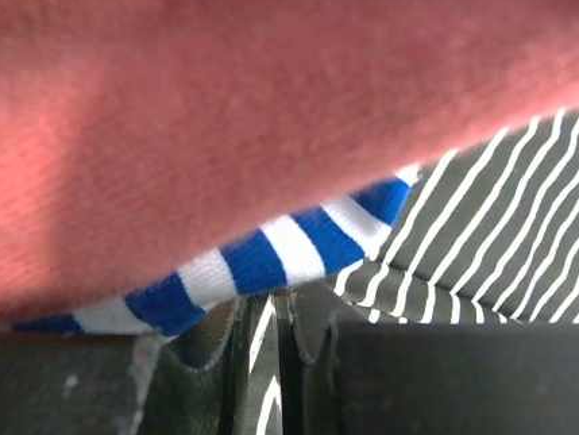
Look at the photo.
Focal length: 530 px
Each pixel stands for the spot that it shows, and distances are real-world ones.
Question: Give me the direct distance from point (356, 405) to point (437, 224).
Answer: 0.149 metres

Question: Tell me whether point (356, 405) is closer to the camera than point (377, 292).
Answer: yes

Question: As seen in the photo, which lies farther from the camera: point (89, 434) or point (437, 224)?
Answer: point (437, 224)

Question: Which is further off, point (47, 369) or point (369, 269)?
Answer: point (369, 269)

Question: please estimate depth for point (473, 249)
Answer: 0.184 metres

